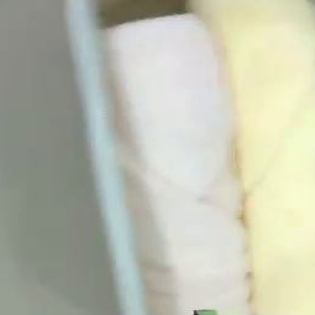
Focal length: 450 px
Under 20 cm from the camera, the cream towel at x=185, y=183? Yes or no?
no
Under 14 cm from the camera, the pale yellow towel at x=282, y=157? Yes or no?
no
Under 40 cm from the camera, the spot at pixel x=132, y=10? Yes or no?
yes
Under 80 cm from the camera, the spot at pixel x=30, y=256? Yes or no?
yes
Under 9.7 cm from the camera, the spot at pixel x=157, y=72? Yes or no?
no
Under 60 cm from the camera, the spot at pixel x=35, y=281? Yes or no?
yes
